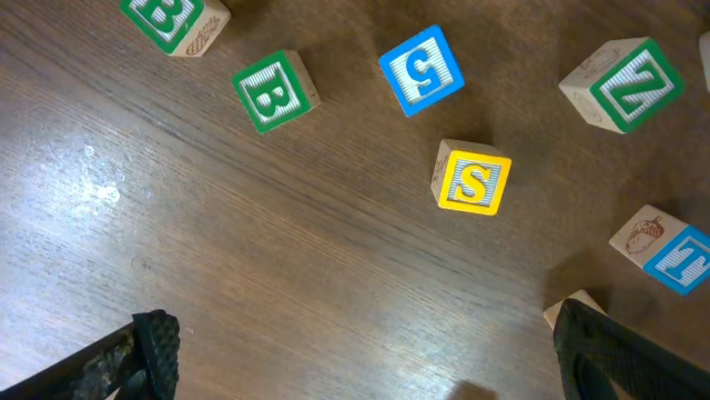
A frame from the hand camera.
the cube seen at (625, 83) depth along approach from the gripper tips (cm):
9
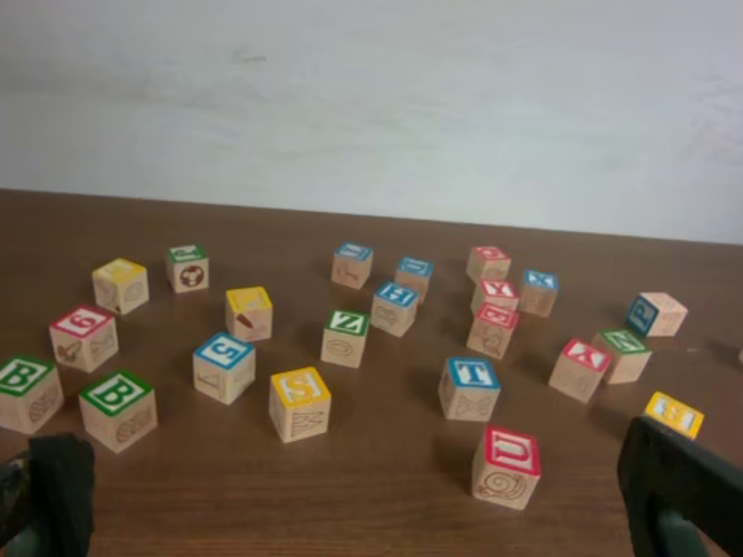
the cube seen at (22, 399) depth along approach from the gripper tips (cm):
15
